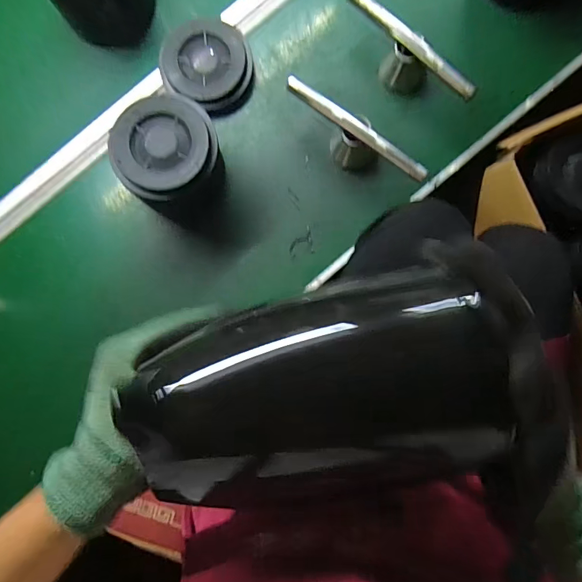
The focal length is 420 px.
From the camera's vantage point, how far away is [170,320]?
0.905 ft

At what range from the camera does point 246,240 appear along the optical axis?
0.57 metres

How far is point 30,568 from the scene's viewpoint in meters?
0.24

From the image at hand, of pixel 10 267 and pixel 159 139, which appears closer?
pixel 159 139

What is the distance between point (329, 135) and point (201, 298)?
27.9 cm

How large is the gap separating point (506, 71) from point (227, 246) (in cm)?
43.6

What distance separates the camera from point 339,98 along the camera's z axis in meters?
0.59

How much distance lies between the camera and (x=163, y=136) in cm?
48.3

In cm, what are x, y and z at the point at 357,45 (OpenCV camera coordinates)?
(9.1, -33.7, 57.9)

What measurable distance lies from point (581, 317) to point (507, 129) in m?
0.26

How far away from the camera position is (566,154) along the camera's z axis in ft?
1.85

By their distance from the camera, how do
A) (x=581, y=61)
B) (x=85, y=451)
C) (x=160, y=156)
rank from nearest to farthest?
(x=85, y=451) < (x=160, y=156) < (x=581, y=61)

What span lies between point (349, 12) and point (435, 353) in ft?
1.71

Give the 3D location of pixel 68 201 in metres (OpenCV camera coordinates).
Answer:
(-0.312, -0.125, 0.590)

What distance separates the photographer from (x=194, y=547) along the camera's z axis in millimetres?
315

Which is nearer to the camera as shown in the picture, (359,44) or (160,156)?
(160,156)

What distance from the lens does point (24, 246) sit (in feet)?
1.98

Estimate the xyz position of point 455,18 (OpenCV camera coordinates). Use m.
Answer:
(0.229, -0.379, 0.586)

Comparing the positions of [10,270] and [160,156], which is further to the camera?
[10,270]

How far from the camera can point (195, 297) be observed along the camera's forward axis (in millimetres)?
567

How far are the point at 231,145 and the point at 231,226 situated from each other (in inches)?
4.39

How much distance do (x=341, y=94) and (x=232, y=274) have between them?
0.29 m

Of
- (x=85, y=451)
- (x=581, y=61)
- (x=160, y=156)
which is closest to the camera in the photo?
(x=85, y=451)
